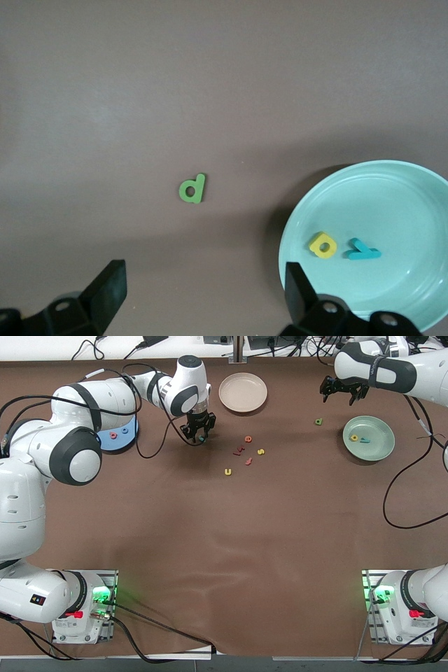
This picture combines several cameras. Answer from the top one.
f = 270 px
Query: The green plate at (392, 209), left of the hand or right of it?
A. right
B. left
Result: A
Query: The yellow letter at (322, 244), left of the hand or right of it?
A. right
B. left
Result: A
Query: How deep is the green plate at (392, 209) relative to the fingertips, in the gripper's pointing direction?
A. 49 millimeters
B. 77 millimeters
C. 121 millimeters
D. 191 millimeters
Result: C
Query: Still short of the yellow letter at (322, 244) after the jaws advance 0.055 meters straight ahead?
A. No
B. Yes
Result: B
